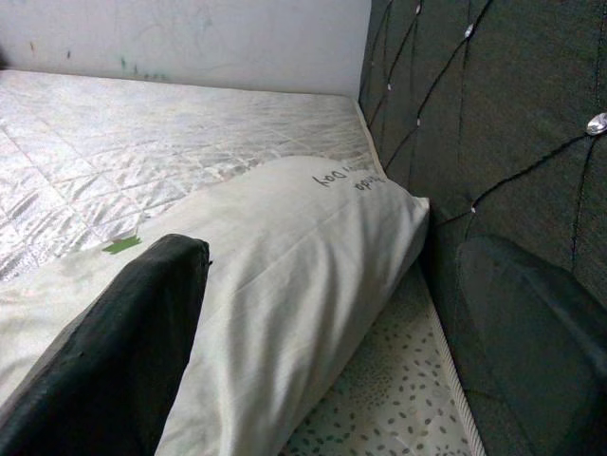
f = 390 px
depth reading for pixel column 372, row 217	50.9 centimetres
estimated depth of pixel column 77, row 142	93.9 centimetres
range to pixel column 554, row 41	35.6 centimetres
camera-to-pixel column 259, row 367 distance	32.3 centimetres
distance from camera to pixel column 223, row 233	42.6 centimetres
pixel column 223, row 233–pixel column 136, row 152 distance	61.2 centimetres
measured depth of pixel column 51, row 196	74.8 centimetres
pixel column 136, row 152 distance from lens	92.1 centimetres
